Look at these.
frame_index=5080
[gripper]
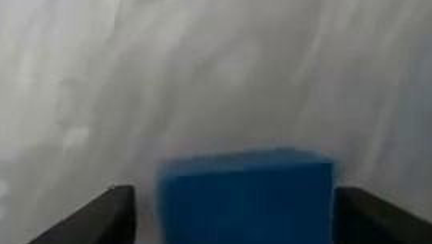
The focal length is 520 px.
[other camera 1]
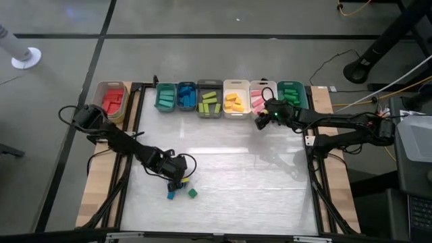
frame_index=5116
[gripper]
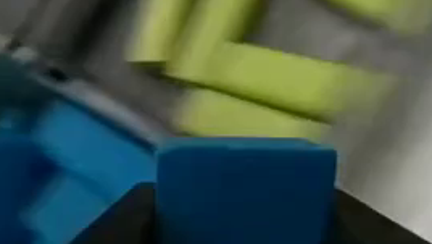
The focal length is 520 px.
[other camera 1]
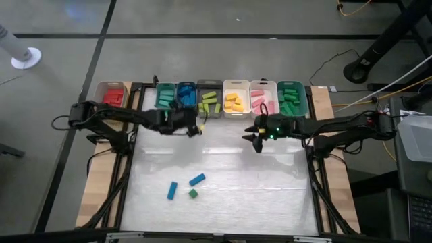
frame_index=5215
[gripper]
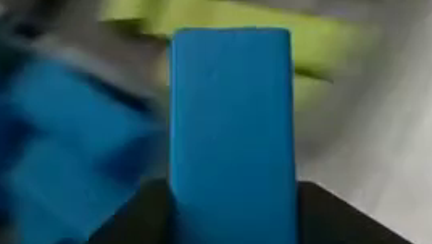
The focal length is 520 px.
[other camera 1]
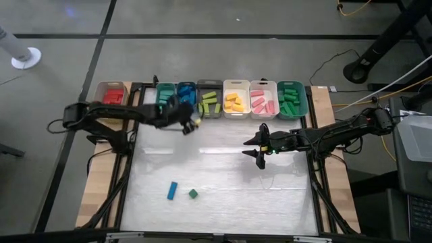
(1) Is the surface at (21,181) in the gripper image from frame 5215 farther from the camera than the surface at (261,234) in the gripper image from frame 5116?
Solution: yes
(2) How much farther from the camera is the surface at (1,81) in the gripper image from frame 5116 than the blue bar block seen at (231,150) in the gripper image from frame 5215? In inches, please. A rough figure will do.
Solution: 7 inches
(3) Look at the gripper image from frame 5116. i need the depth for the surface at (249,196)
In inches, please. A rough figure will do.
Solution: 3 inches
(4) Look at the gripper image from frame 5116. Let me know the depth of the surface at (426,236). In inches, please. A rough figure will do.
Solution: 8 inches
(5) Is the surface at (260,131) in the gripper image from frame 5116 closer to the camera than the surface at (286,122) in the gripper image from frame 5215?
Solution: no
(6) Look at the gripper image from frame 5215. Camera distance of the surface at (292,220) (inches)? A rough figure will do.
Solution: 4 inches
